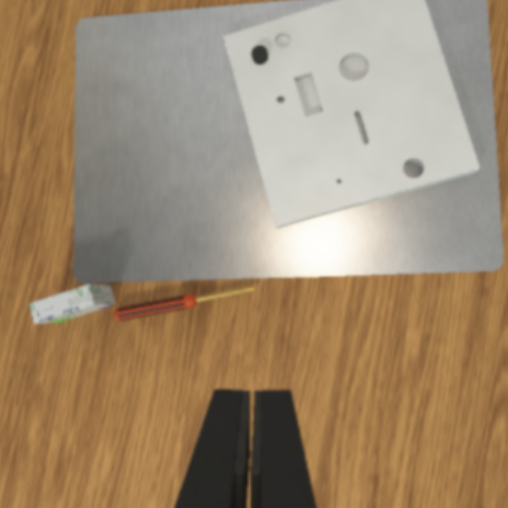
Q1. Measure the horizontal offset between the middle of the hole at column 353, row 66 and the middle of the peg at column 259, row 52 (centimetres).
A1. 8.3 cm.

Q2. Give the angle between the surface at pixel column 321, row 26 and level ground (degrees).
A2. 0 degrees.

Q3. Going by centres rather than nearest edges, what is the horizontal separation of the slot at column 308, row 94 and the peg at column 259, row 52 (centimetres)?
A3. 5.6 cm.

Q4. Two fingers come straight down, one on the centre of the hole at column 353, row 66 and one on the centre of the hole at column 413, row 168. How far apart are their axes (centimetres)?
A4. 10.3 cm.

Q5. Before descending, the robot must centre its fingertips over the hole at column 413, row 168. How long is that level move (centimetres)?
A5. 18.0 cm.

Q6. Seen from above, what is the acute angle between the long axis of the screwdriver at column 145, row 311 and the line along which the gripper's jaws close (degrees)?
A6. 11 degrees.

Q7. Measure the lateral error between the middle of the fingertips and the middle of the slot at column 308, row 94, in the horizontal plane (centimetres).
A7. 21.4 cm.

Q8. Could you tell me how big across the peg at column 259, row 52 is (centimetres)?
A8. 1.5 cm.

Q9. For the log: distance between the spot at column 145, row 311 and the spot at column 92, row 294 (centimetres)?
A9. 4.6 cm.

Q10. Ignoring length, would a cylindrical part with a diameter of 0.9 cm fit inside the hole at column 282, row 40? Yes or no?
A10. Yes.

